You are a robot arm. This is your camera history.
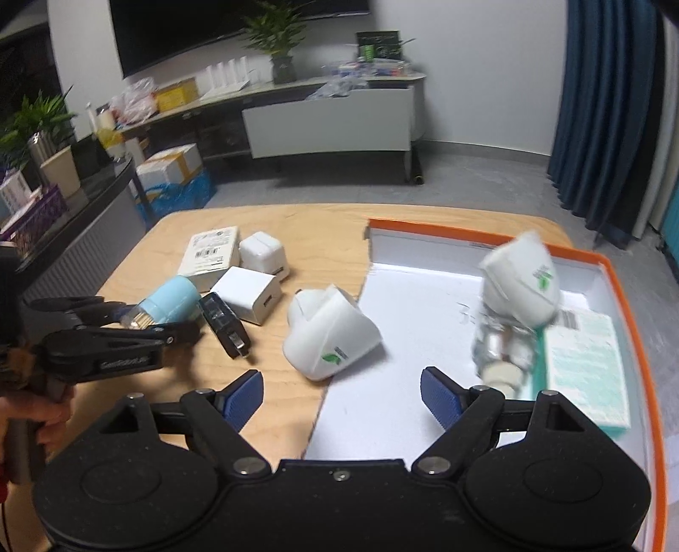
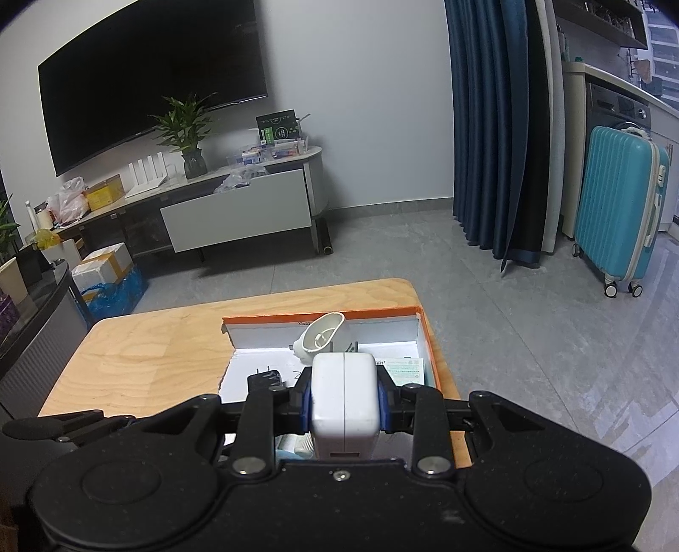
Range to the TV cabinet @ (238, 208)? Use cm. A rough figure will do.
Roughly 113 centimetres
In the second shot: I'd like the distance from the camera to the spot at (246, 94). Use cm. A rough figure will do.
Roughly 120 centimetres
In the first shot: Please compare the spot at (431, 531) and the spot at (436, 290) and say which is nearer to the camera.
The spot at (431, 531)
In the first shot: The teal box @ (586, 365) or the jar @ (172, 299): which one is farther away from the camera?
The jar
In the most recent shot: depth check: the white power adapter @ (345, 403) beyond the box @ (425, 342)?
No
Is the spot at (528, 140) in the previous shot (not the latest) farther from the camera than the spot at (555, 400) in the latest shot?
Yes
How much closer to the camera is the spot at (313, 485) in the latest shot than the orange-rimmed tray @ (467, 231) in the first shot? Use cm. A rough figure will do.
20 centimetres
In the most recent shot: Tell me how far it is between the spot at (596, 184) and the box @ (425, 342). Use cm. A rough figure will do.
Roughly 122 centimetres
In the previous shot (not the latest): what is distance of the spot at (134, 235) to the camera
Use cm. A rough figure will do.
Roughly 64 centimetres
